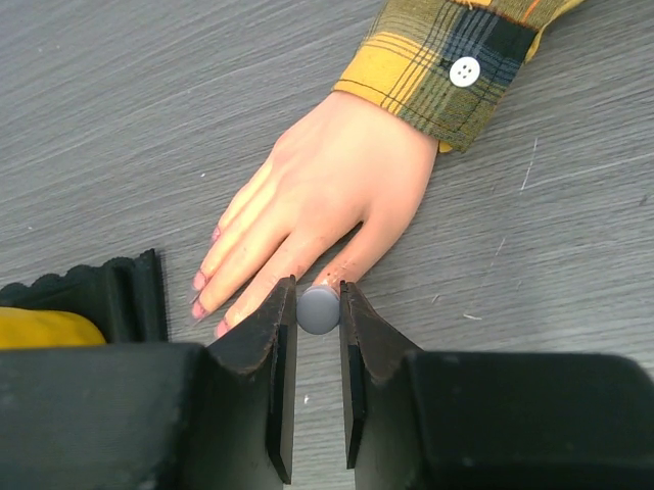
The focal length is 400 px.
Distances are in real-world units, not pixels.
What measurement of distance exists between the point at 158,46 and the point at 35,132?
0.412 feet

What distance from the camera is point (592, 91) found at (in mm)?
194

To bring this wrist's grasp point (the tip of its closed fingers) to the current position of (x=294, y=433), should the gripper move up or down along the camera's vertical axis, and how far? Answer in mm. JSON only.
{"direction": "down", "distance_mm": 80}

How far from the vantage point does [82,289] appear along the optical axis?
0.833 feet

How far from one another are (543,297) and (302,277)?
11.9 cm

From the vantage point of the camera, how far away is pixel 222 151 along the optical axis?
255 mm

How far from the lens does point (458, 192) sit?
0.205 meters

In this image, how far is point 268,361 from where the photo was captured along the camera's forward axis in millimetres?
75

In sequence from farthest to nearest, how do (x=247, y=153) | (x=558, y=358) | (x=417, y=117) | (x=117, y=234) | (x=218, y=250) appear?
(x=117, y=234)
(x=247, y=153)
(x=218, y=250)
(x=417, y=117)
(x=558, y=358)

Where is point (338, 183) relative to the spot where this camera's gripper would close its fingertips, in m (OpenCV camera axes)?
(0.008, -0.047, 0.040)

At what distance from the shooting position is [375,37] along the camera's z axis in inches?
7.63

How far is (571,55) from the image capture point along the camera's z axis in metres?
0.200

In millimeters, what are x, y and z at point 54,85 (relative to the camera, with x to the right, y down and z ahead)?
(-221, -129, 320)

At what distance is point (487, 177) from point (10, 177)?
1.159ft

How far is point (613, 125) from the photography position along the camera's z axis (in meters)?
0.188

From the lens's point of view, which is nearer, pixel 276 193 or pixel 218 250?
pixel 276 193

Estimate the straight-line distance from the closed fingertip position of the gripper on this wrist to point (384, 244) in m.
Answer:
0.057

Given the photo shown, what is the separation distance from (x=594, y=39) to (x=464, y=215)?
0.359 feet

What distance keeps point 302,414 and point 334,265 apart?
0.081m

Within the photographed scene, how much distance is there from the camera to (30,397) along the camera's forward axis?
31 millimetres

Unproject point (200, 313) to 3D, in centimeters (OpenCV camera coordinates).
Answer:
(-7.2, 3.9, 22.6)

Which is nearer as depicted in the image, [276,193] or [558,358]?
[558,358]

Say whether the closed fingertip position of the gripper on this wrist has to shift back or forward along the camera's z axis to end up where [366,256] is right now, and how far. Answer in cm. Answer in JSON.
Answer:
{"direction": "forward", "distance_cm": 4.6}

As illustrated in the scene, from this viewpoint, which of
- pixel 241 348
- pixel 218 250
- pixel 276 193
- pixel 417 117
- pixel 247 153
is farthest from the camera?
pixel 247 153

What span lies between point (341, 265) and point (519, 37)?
4.90 inches

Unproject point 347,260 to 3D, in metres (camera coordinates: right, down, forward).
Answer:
(0.009, 0.008, 0.196)

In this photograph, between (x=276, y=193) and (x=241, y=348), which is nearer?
(x=241, y=348)
